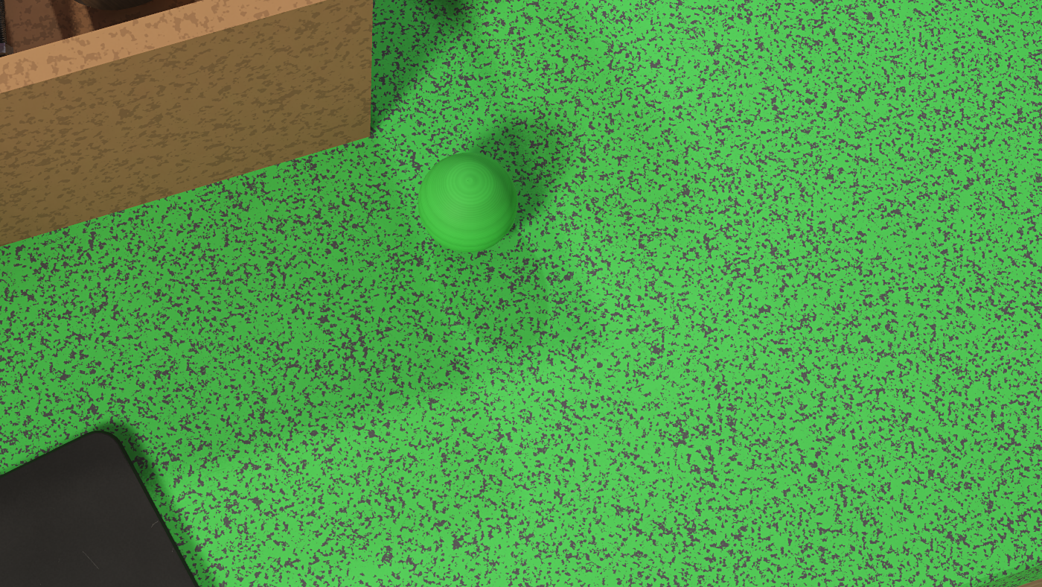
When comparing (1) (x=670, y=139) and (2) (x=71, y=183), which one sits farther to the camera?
(1) (x=670, y=139)

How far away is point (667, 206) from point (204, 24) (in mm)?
219

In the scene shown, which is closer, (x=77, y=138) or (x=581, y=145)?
(x=77, y=138)

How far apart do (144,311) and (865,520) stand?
0.295m

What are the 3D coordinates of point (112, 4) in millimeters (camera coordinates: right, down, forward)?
(-168, -119, 1028)

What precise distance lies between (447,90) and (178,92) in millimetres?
141

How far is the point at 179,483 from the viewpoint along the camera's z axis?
3.156 feet

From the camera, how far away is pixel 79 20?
1036 mm

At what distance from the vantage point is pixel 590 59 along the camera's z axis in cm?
104.8

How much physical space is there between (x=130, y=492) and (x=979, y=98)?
1.277 feet

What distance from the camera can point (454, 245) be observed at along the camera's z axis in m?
0.987

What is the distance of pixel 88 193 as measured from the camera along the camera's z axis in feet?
3.225

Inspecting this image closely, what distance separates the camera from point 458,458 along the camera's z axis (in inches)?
38.33

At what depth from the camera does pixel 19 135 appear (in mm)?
922

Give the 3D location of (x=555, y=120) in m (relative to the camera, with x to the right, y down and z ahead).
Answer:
(0.014, -0.072, 1.036)

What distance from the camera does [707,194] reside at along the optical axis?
1026 millimetres

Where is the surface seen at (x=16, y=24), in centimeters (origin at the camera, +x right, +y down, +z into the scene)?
(-20.9, -11.1, 103.4)

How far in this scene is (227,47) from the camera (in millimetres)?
919

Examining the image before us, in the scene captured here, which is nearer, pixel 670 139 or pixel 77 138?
pixel 77 138

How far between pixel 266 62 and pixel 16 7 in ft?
0.501
